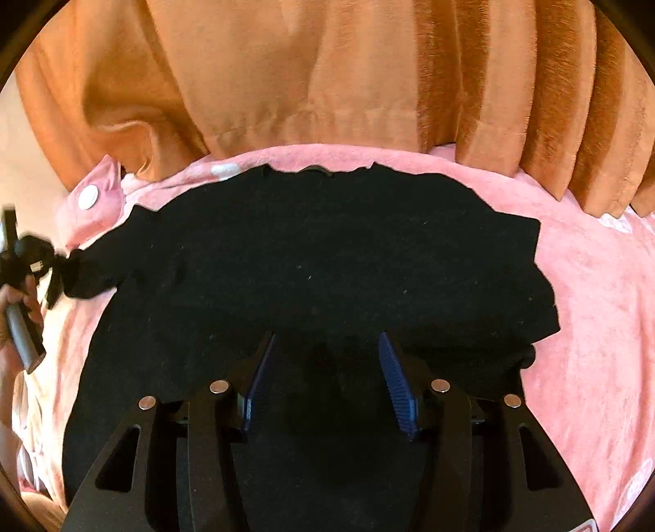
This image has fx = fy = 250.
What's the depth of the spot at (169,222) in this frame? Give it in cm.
26.5 centimetres
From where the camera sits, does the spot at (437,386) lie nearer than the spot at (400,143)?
yes
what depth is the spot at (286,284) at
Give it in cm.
18.7 centimetres
